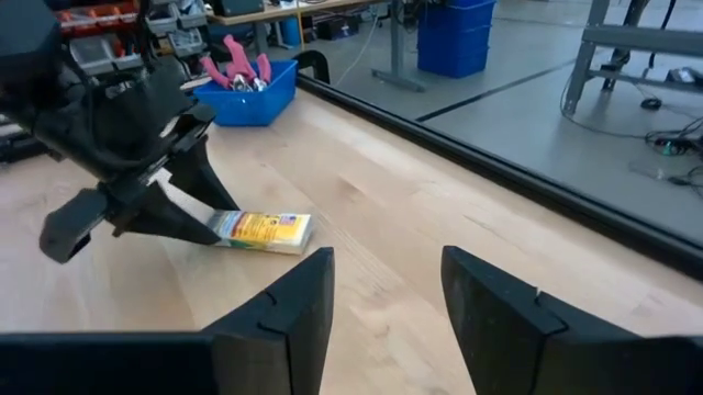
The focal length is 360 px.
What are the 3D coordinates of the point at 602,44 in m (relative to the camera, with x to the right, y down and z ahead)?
(1.446, -0.895, 2.039)

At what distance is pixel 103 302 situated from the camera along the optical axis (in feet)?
0.942

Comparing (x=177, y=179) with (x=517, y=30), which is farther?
(x=517, y=30)

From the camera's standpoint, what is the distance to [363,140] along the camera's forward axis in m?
0.488

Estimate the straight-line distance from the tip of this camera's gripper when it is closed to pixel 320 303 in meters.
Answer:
0.035

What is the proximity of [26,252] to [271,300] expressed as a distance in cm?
41.6

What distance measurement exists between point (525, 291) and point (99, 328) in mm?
309

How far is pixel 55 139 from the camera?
0.798 feet

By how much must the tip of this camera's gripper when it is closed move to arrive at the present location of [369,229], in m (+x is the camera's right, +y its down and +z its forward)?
(0.005, 0.011, 0.226)

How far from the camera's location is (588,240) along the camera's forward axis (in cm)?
29.9

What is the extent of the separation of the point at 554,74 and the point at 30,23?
138.46 inches

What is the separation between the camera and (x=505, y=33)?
13.388 feet

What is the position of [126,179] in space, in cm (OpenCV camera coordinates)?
(-17.4, -1.5, 27.0)

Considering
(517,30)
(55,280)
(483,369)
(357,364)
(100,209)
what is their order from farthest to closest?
1. (517,30)
2. (55,280)
3. (100,209)
4. (357,364)
5. (483,369)

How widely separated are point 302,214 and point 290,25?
2819 mm

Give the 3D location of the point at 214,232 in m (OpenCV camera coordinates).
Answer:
(-0.127, 0.031, 0.324)

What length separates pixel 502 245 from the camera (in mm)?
302

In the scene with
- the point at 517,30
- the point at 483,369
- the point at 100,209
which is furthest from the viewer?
the point at 517,30

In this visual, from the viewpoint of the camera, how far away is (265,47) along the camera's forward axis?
2.510m

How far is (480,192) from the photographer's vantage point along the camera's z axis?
369 mm

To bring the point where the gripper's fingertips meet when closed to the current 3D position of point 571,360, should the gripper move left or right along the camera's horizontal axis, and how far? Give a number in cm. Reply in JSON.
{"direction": "right", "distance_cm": 2.2}

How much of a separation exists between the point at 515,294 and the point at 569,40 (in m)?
4.551

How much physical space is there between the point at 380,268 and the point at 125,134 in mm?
218

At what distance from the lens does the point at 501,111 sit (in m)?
2.478

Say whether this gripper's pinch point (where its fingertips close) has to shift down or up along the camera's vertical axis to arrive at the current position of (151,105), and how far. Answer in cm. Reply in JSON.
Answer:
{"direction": "up", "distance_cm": 8.6}

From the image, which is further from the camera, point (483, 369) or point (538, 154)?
point (538, 154)

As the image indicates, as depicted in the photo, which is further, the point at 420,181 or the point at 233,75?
the point at 233,75
